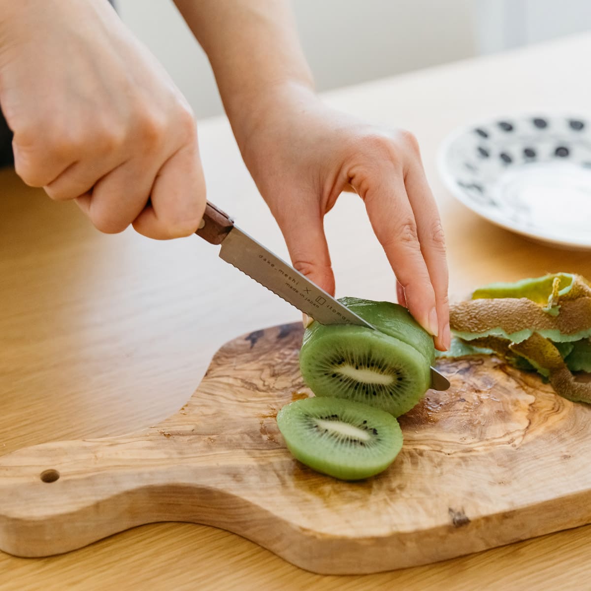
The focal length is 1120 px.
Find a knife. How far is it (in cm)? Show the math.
Location: (280, 275)
Edge pixels: (201, 221), (445, 388)
Size in pixels = sqrt((445 - 201)^2 + (388 - 221)^2) = 296 px
Actual size: about 11.8 cm
Distance from the camera = focal length * actual size / size in pixels = 1120 * 11.8 / 296 = 44.6 cm
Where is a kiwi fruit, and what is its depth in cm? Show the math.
Location: (369, 358)
Edge pixels: (299, 353), (432, 361)
Size in pixels = sqrt((432 - 299)^2 + (361 - 353)^2) = 133 px
Actual size: about 5.4 cm
Distance from the camera = focal length * actual size / size in pixels = 1120 * 5.4 / 133 = 45.5 cm
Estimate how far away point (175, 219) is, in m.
0.399
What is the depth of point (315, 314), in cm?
45.9
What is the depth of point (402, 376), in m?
0.452
